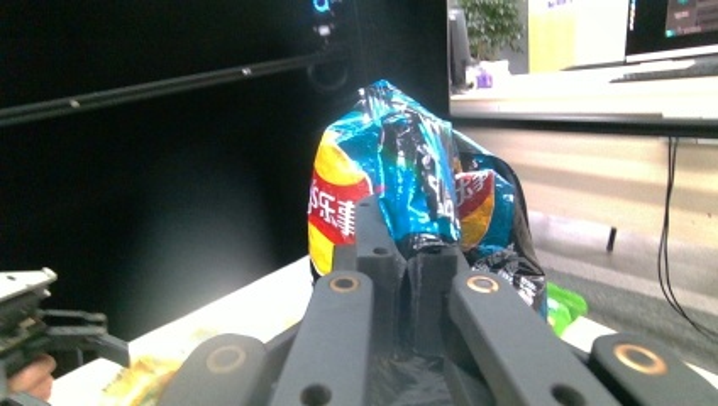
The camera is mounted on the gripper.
Query: Taking pixel (49,137) as the closer one, how much farther is pixel (586,271)? No need to be exact.
Result: 0.5 meters.
Query: Determine the distance from pixel (226,95) to pixel (241,300). No need to be exact.
Result: 1.0 meters.
Query: I wonder if pixel (241,300) is further away from the camera than pixel (664,225).
Result: No.
Query: Give the 3D distance separating pixel (664,225) and pixel (586,271). No need to be exact.
Result: 0.4 meters.
Query: Report the point-to-point distance between pixel (607,70) and pixel (49,137). No need to be exact.
Result: 2.0 meters.
Query: Is the camera more than 0.76 meters away from pixel (607,70)?
Result: Yes.
Query: Quick one: depth of pixel (588,159)? No need to be exact.
Result: 1.4 meters.
Query: Can you tell how far pixel (226,95) is from the camera? No need to be exact.
Result: 1.4 meters.
